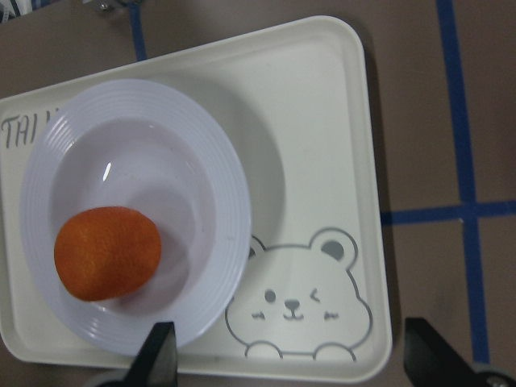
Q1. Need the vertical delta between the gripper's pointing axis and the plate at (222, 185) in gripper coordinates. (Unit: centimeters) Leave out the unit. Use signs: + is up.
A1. 5.0

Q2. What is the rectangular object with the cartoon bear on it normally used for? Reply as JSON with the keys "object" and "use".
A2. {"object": "tray", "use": "carrying or serving food and dishes"}

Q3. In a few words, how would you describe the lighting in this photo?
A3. Dim, with soft shadows

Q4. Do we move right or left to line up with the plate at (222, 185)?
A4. left

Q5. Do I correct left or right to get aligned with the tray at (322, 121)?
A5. right

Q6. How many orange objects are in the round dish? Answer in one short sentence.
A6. There is one orange object in the round dish.

